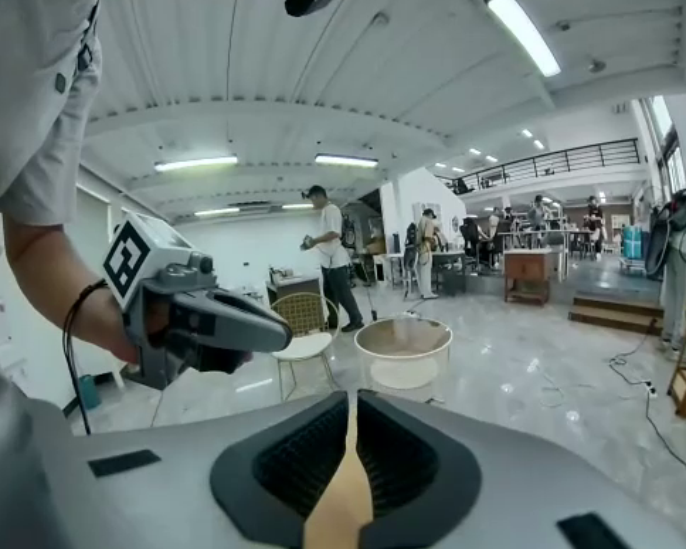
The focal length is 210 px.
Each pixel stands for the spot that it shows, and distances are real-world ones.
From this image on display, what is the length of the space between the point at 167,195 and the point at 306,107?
12.018 ft

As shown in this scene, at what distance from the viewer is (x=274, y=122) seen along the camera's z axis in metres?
2.46

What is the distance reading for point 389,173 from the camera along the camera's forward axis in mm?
4763

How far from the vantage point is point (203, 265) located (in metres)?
0.20

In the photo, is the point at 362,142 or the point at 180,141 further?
the point at 362,142

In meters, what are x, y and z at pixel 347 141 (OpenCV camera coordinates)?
(0.068, -2.248, 3.267)

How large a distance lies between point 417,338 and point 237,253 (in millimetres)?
4957

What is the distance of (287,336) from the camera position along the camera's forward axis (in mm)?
186

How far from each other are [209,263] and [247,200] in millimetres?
5512

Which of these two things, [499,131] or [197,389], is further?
[499,131]

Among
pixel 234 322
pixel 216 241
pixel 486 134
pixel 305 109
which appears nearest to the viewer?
pixel 234 322

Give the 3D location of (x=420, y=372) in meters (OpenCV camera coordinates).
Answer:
(0.421, 0.536, 1.056)

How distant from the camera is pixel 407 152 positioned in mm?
3827

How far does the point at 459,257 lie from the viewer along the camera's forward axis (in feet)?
11.77

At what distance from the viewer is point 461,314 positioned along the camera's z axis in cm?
259.6

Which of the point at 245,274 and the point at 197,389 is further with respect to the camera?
the point at 245,274

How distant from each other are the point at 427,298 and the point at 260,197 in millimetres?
4508

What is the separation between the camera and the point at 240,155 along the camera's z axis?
3.10m

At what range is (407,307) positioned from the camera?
327.3 centimetres

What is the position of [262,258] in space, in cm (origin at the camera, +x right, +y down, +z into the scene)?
(-205.6, -40.6, 529.5)

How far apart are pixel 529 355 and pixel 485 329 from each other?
66.9 cm

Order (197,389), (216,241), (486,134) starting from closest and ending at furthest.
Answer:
(197,389), (486,134), (216,241)

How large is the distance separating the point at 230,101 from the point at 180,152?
1360 millimetres
